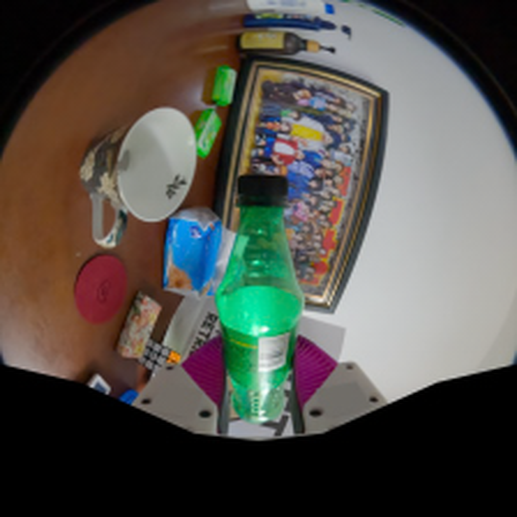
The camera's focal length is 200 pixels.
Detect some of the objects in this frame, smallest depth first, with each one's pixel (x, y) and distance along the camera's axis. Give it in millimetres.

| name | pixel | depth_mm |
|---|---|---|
| floral ceramic mug | [146, 169] | 166 |
| red round coaster | [100, 285] | 185 |
| floral patterned box | [144, 312] | 260 |
| small green box | [208, 125] | 277 |
| rubik's cube | [155, 354] | 286 |
| framed group photo | [319, 128] | 356 |

